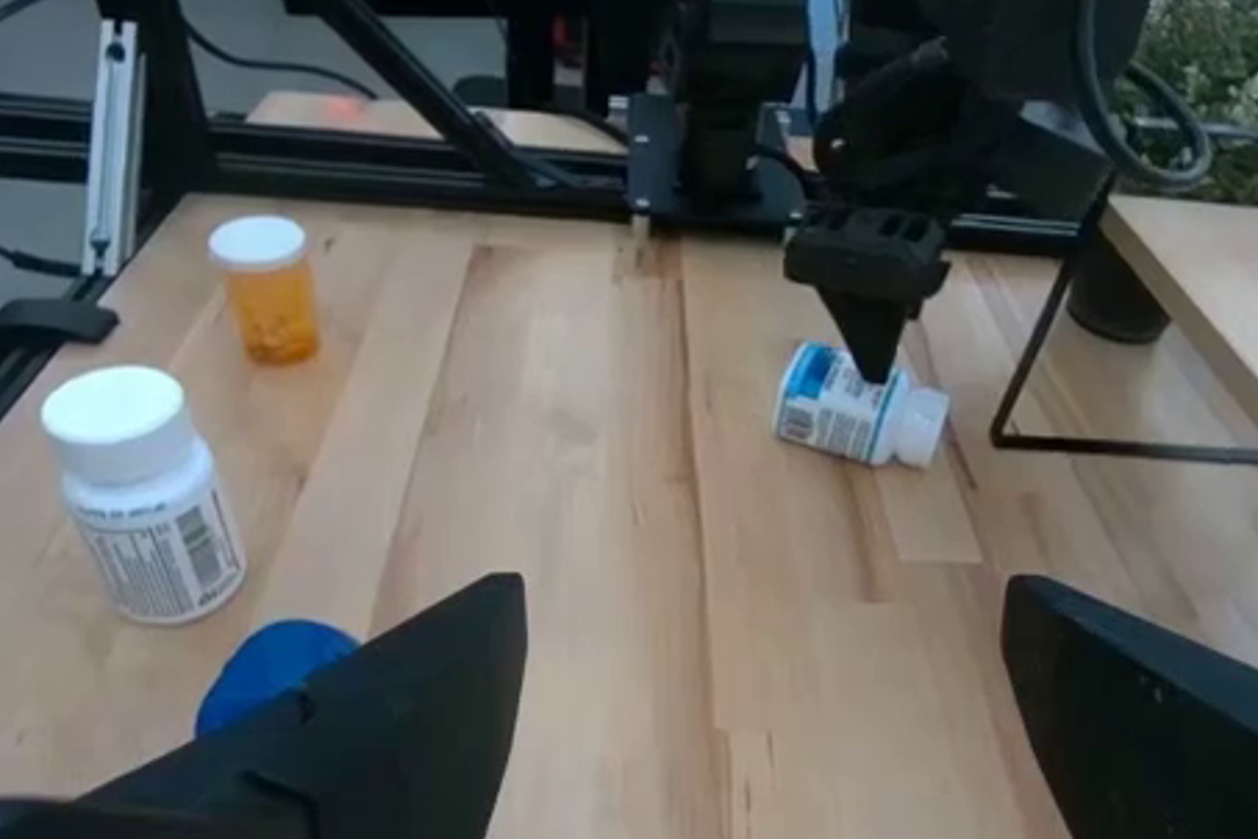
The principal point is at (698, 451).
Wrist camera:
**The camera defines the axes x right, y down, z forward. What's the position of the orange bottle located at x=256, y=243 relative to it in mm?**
[-214, -104, 443]

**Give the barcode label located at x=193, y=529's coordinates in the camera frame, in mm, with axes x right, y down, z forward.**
[-182, 27, 328]

